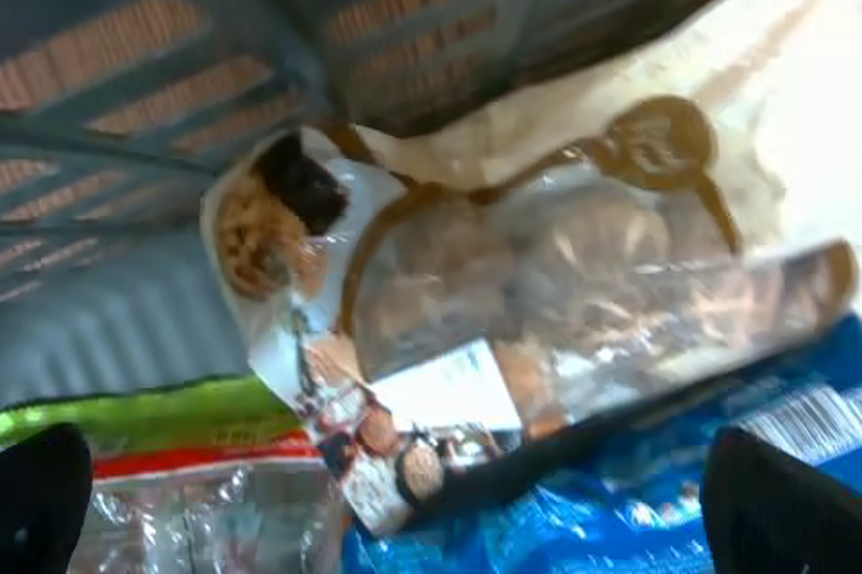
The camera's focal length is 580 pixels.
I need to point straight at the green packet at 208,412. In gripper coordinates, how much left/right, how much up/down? left: 63 mm / down: 69 mm
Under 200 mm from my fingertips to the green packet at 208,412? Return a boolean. true
